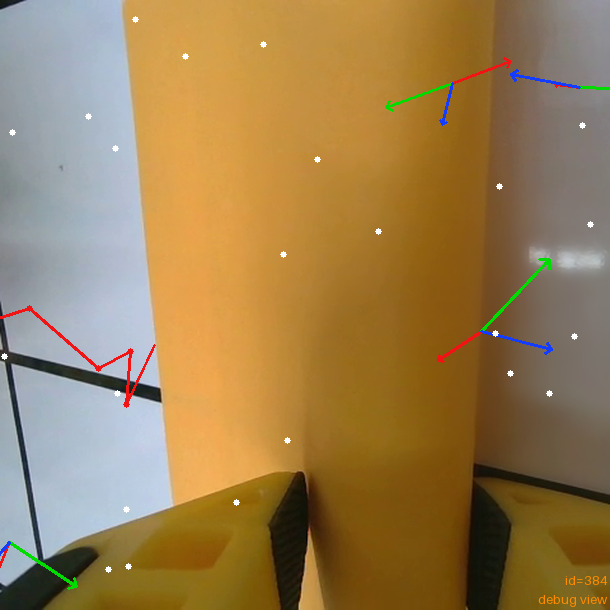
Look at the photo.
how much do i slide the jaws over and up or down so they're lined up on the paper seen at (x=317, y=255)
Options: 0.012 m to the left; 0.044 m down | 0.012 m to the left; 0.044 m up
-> 0.012 m to the left; 0.044 m up
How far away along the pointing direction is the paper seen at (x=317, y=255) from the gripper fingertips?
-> 0.010 m
